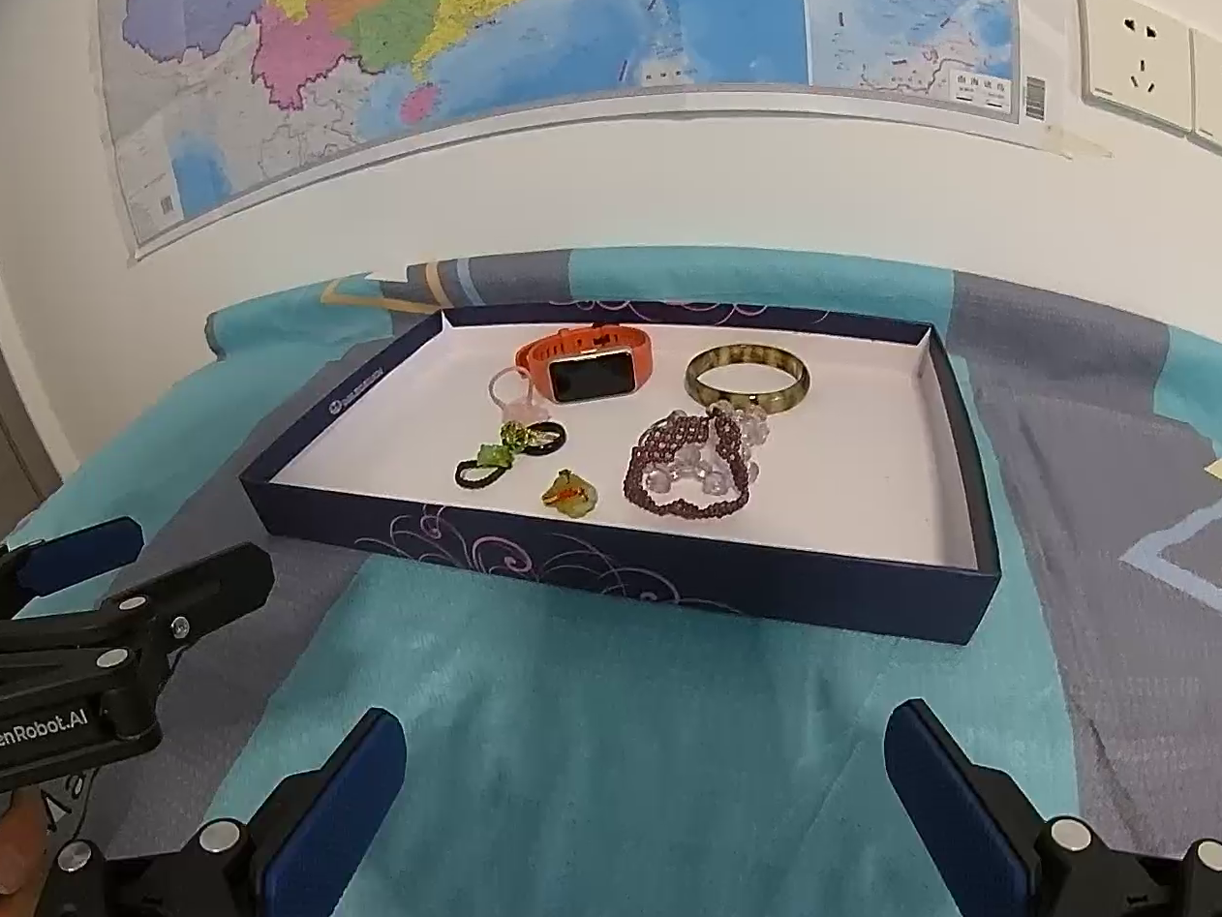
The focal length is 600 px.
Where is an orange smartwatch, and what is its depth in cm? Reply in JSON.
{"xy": [596, 361], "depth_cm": 27.6}
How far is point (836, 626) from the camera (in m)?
0.174
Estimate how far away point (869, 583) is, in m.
0.158
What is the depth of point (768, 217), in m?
0.333
